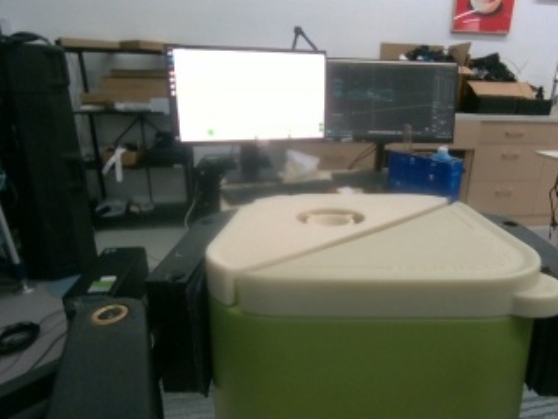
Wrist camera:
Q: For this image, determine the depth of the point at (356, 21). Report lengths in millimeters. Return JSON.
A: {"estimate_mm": 2687}
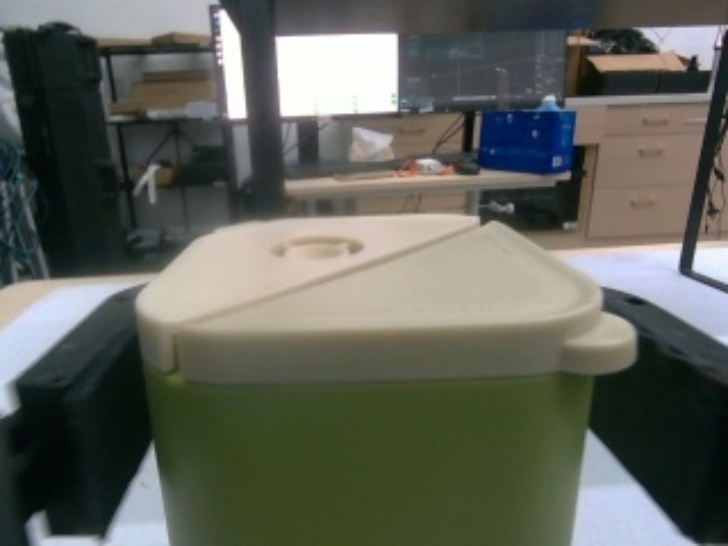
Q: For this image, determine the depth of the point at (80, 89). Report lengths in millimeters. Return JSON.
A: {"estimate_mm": 1965}
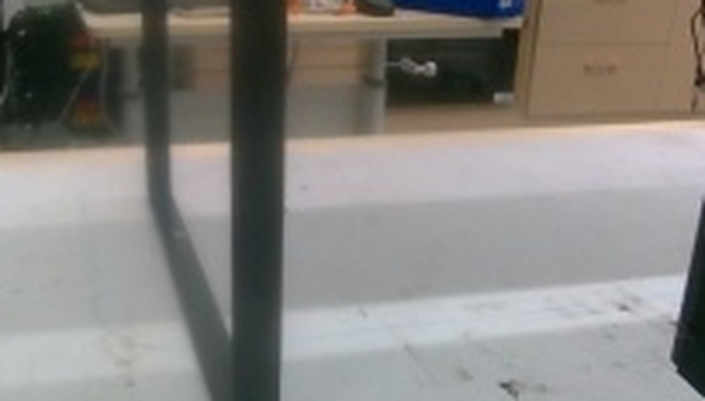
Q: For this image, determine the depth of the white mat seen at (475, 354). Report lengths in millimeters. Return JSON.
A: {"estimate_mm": 251}
